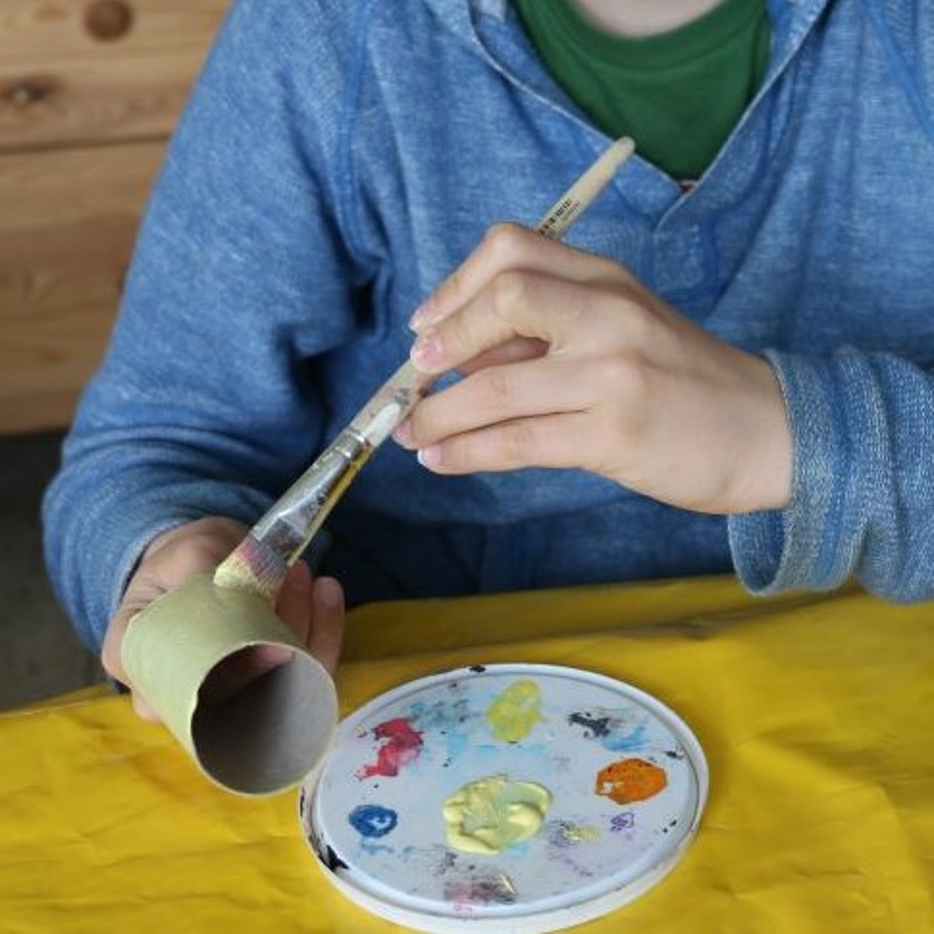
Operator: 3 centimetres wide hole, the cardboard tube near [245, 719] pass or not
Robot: No.
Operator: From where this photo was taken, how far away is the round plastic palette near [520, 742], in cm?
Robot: 80.5 centimetres, roughly.
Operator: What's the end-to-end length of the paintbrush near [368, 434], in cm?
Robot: About 18.5 centimetres, I think.
